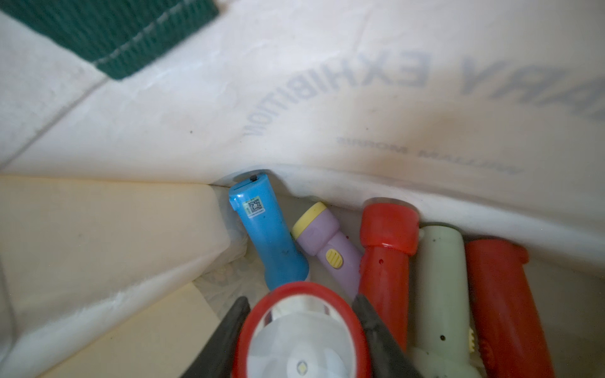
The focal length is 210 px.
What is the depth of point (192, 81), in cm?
7.0
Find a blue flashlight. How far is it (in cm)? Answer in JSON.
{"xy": [253, 200], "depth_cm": 17.4}
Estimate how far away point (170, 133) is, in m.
0.09
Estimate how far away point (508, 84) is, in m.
0.05
